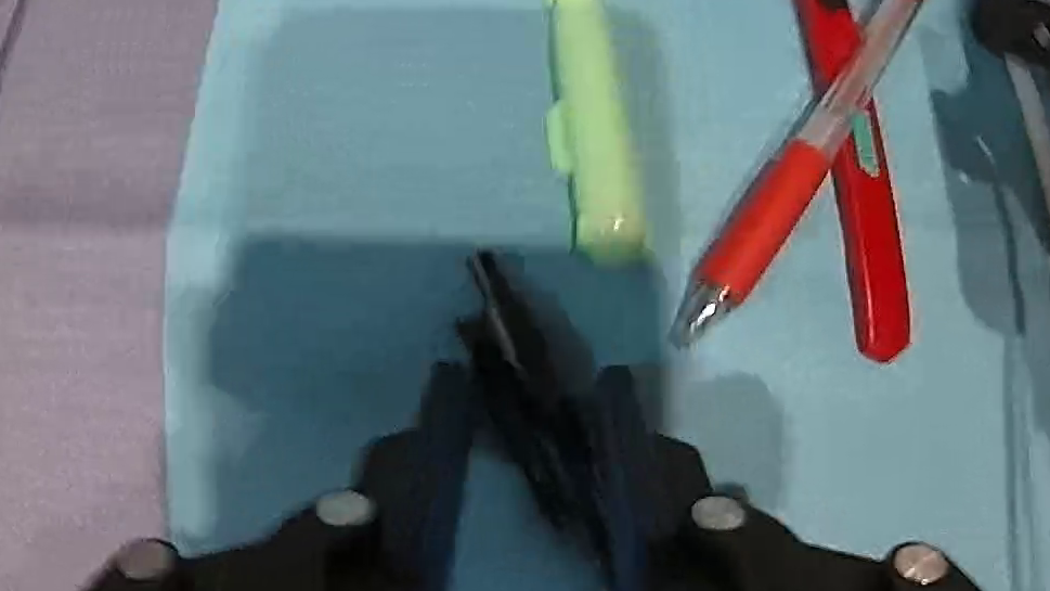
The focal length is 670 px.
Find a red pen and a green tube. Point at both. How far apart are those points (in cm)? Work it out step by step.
Red pen: pixel (786, 188), depth ≈ 12.9 cm
Green tube: pixel (593, 153), depth ≈ 13.1 cm
Gap across the image ≈ 4.0 cm
Depth gap = 13.1 − 12.9 = 0.2 cm
Straight-line distance = √(gap across the image² + depth gap²) = √(4.0² + 0.2²) = 4.0 cm
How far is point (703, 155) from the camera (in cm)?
14.3
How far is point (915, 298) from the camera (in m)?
0.14
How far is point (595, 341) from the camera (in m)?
0.13
